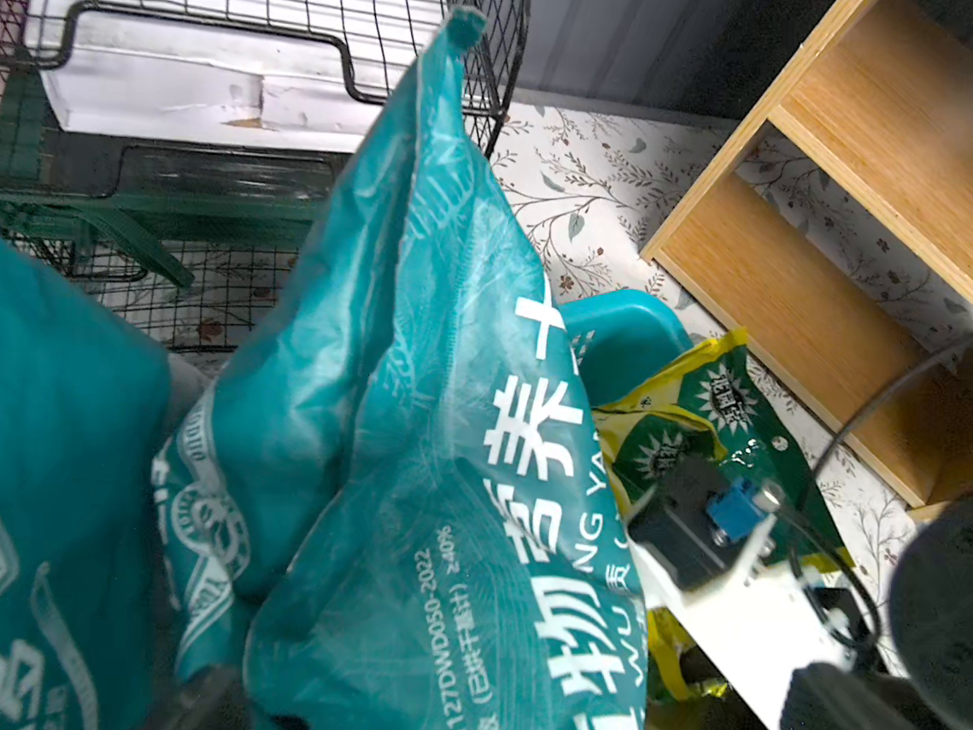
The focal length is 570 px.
The gripper needs to line up with the teal bag at [442, 441]; what side-to-side move does that take?
Left 0.018 meters.

Tool tip moves 0.12 meters along its heading. Still short of the teal bag at [442, 441] afterwards?
a) No b) Yes
a

